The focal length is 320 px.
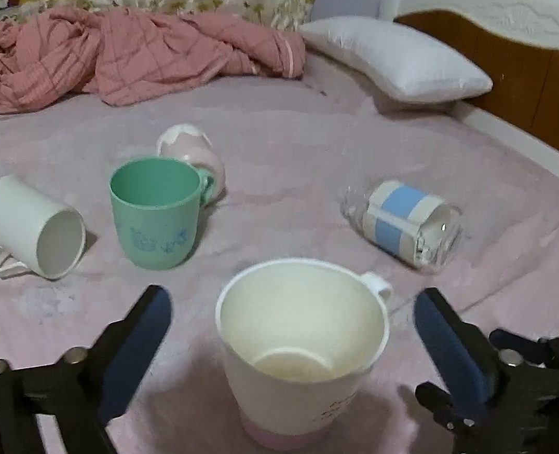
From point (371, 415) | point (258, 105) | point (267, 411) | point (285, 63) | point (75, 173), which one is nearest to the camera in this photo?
point (267, 411)

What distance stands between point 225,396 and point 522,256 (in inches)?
15.96

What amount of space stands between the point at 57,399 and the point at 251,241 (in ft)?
0.98

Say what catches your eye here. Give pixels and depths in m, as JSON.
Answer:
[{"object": "white pillow", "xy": [396, 66], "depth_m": 0.697}, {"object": "rumpled pink blanket", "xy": [84, 61], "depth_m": 0.698}, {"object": "white mug", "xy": [32, 224], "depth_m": 0.225}, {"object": "pink bed sheet", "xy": [344, 144], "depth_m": 0.609}, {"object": "pink cup", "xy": [191, 149], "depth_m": 0.359}, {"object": "green cup", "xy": [157, 211], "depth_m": 0.252}]

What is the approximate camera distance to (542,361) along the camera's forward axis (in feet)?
0.53

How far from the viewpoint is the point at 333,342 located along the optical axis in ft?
0.53

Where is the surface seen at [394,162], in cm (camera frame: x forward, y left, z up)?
(57.2, -21.9, 12.1)

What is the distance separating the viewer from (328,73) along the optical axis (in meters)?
0.99

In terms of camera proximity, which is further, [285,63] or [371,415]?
[285,63]

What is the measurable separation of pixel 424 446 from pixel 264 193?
1.165ft

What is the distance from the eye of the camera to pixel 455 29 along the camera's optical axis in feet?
2.82

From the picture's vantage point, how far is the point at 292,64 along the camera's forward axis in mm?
1000

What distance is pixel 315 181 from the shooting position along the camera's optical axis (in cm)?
47.5

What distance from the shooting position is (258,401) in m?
0.13

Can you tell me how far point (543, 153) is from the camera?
0.68 metres

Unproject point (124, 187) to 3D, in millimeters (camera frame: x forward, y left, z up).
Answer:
(294, 156, 37)

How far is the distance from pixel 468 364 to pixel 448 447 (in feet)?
0.54

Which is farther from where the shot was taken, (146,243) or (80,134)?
(80,134)
